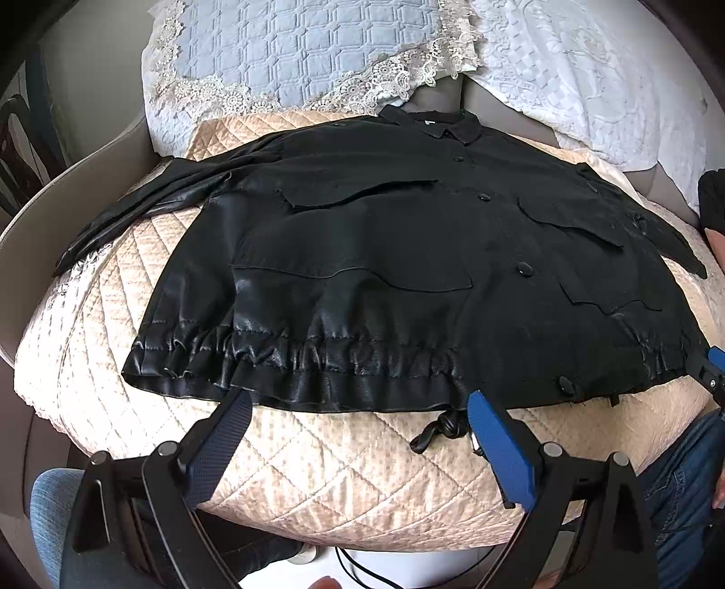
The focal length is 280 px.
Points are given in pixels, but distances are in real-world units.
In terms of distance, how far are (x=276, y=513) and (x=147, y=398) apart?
0.112 m

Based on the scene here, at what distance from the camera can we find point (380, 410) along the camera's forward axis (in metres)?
0.132

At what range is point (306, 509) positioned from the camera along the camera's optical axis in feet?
0.418

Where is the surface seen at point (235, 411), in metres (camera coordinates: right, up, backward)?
(-0.046, -0.038, -0.093)

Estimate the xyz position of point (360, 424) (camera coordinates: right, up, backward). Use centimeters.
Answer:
(0.1, -6.0, -13.8)

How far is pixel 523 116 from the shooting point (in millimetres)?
419

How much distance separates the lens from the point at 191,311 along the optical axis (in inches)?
6.10

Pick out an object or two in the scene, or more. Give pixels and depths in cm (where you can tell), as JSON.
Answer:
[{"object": "lace-edged pillows", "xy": [290, 50]}, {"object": "knotted drawcord", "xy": [437, 431], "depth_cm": 12.8}]

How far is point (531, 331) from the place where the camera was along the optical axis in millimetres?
154

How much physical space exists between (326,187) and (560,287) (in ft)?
0.772

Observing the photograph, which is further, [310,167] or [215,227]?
[310,167]

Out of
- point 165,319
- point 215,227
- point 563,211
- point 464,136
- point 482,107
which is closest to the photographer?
point 165,319

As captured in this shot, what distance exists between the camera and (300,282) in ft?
0.548

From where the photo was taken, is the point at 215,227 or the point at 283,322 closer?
the point at 283,322

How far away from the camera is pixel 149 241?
23.9cm

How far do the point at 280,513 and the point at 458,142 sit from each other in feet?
1.690

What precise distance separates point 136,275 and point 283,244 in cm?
16.3

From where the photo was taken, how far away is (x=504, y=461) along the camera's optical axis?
7.2 centimetres
